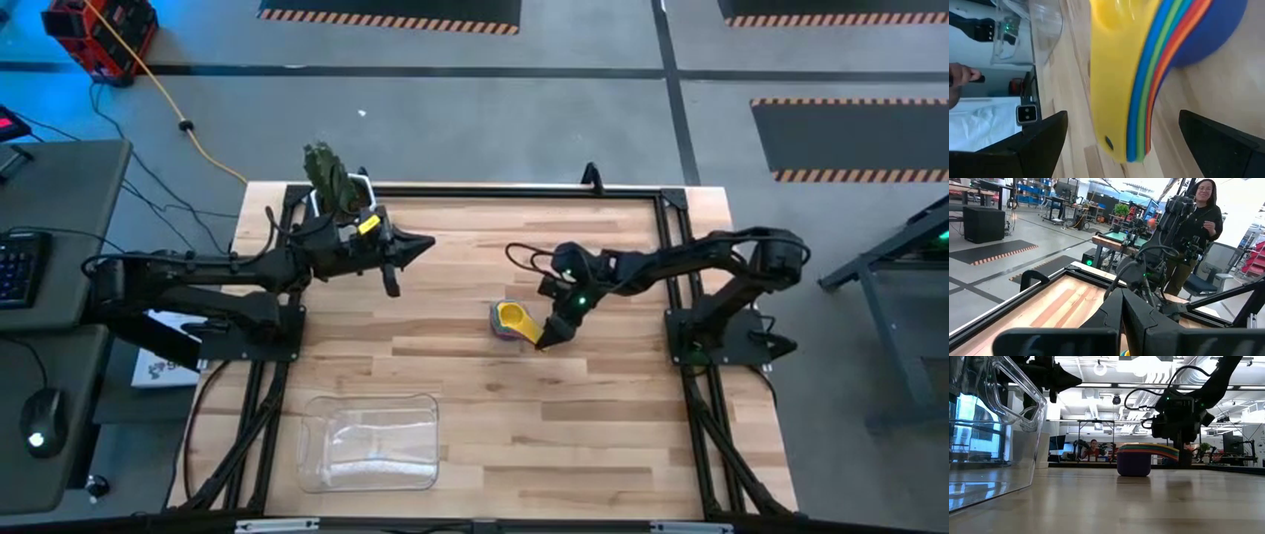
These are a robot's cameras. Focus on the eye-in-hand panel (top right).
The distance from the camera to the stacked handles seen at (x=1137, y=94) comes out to 0.078 metres.
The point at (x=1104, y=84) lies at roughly 0.089 metres from the camera.
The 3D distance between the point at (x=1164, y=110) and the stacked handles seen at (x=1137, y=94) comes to 0.073 metres.
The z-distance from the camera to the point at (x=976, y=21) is 0.627 metres.
